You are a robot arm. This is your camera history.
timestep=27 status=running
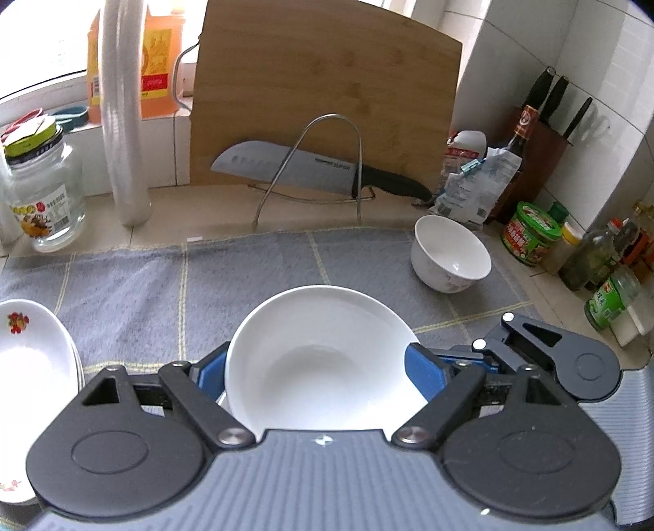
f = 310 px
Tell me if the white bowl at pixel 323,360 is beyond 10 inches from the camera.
no
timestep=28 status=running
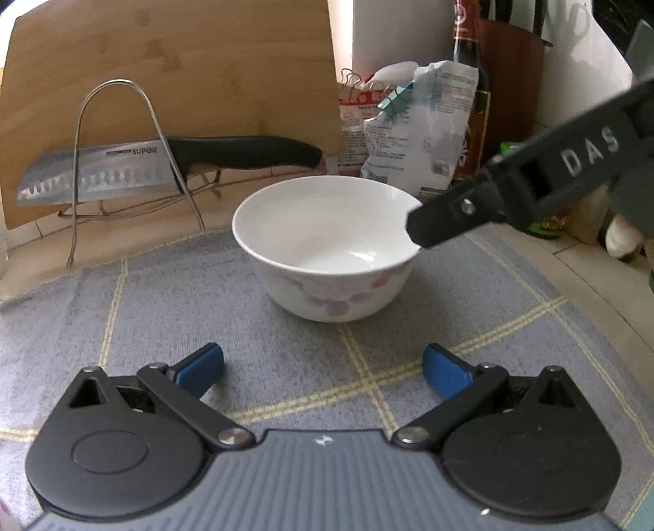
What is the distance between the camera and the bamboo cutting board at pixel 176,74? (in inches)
8 inches
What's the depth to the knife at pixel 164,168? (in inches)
8 inches
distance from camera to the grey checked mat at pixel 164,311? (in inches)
7 inches
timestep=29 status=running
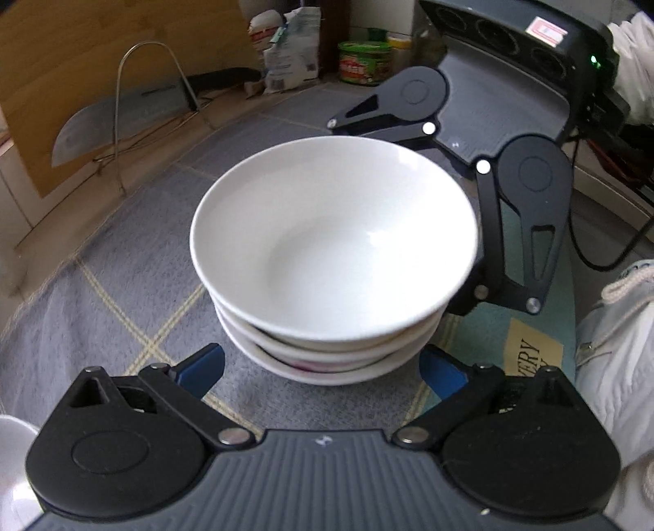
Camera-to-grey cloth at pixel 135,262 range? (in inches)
8 inches
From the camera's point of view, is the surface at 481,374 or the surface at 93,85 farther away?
the surface at 93,85
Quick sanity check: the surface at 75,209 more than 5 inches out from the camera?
yes
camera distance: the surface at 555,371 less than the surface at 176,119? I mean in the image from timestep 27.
yes
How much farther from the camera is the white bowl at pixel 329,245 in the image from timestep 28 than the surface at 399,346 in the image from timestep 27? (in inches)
2 inches
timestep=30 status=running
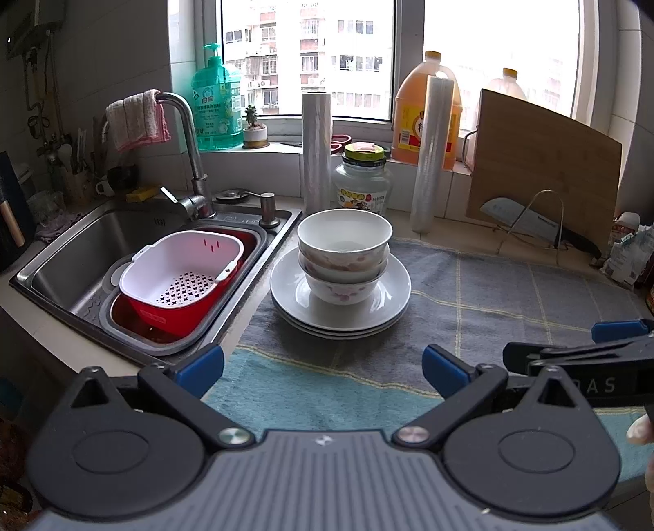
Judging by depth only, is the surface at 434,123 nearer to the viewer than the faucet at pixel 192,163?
yes
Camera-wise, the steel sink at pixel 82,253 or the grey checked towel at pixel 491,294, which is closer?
the grey checked towel
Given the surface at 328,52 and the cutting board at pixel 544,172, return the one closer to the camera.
the cutting board at pixel 544,172
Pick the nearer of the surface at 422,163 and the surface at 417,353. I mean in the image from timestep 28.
the surface at 417,353
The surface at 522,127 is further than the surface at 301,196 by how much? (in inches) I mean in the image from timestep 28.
4 inches
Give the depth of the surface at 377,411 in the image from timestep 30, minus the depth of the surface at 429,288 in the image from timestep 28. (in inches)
2 inches
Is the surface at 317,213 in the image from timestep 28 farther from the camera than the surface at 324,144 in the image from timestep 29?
yes
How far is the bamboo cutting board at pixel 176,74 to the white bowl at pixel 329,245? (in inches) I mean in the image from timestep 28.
8 inches
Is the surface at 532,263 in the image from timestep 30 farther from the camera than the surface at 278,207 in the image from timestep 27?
yes
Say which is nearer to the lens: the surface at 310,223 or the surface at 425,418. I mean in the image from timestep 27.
the surface at 425,418
